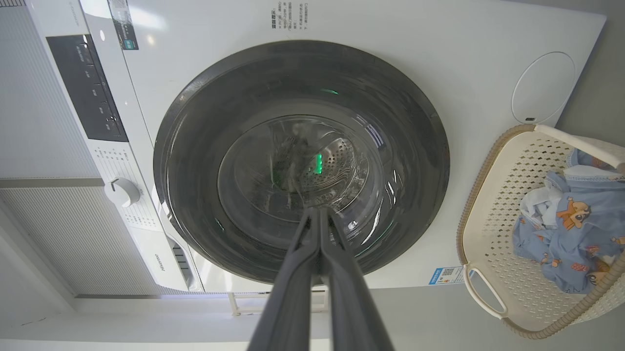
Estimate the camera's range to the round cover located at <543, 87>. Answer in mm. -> roughly 346 mm
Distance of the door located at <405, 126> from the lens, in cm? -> roughly 33.3 cm
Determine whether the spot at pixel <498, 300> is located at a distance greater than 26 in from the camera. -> no
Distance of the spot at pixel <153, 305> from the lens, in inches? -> roughly 55.1 in
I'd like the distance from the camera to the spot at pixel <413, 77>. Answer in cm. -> roughly 33.0 cm
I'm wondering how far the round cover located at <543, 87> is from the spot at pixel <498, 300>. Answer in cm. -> roughly 34.4 cm
